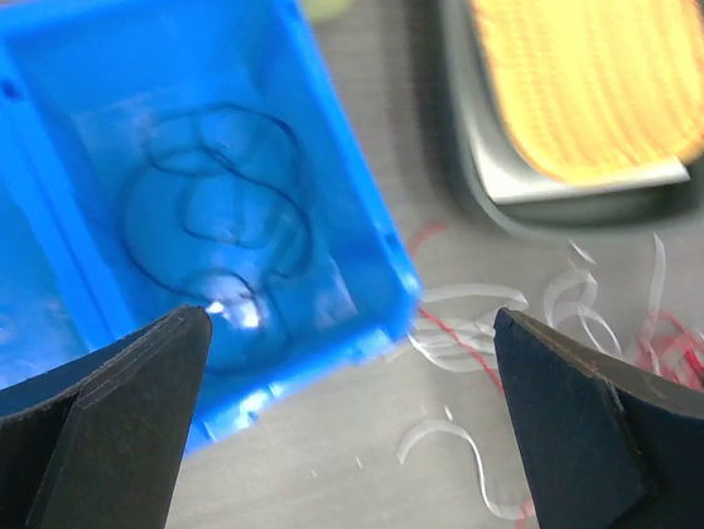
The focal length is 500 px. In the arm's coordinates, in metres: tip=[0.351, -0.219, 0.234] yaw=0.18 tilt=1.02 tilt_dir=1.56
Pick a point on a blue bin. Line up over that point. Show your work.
Blue bin: pixel (174, 163)
Going straight down, the gripper lands at: (264, 312)
Error right in the picture: about -0.064 m
Error up in the picture: about 0.102 m
Picture right, in the arm's axes = (cos(yaw), sin(yaw)) = (cos(0.18), sin(0.18)) = (0.984, 0.179)
Picture up, in the arm's axes = (-sin(yaw), cos(yaw)) = (-0.179, 0.984)
Move = error right * picture right + error up * picture up = -0.064 * (0.984, 0.179) + 0.102 * (-0.179, 0.984) = (-0.081, 0.089) m
Goal = tip + move = (0.351, -0.219) + (-0.081, 0.089) = (0.270, -0.130) m
Length of the move = sqrt((-0.081)^2 + 0.089^2) = 0.120 m
Already lined up (within 0.02 m)? 0.120 >= 0.02, so no
